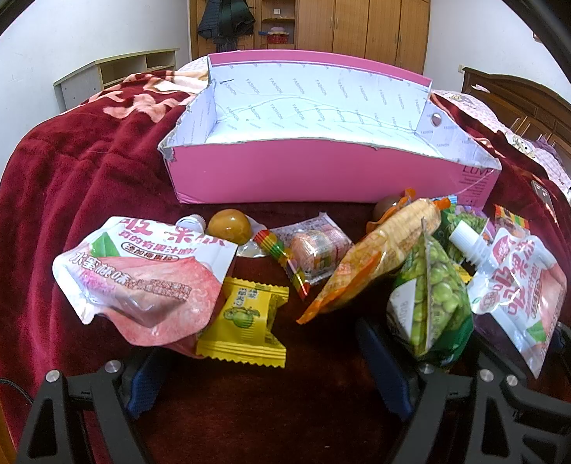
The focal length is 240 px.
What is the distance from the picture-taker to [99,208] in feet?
0.421

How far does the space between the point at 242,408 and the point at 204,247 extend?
2.77 inches

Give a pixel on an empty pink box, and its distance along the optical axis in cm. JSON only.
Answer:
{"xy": [316, 172], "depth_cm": 14.5}

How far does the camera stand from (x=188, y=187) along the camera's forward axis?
0.487ft

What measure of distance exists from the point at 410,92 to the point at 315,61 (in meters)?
0.127

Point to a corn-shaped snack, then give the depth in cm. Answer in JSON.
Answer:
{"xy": [379, 255], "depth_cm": 9.9}

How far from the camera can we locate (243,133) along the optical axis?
0.779 feet

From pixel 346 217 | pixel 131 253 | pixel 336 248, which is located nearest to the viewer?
pixel 131 253

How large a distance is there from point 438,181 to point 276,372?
164 mm

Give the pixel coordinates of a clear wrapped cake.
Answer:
(312, 248)

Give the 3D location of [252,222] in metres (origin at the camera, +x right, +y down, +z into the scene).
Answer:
(-0.022, -0.007, 0.155)

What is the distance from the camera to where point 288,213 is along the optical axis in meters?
0.161

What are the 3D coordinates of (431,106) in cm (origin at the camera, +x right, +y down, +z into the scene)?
(19.2, -16.8, 23.7)

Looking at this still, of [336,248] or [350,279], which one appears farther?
[336,248]

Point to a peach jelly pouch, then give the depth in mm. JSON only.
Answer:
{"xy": [141, 282], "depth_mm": 70}

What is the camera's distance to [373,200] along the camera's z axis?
163 millimetres

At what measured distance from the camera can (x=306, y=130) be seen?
0.816ft

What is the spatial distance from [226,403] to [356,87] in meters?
0.317

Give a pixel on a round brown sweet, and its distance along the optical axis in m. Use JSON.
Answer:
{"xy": [229, 226], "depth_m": 0.140}

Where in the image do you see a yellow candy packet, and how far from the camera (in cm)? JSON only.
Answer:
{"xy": [244, 323], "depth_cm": 8.4}

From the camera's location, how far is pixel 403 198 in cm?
14.6

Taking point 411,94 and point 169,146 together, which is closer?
point 169,146

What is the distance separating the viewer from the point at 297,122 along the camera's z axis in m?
0.266
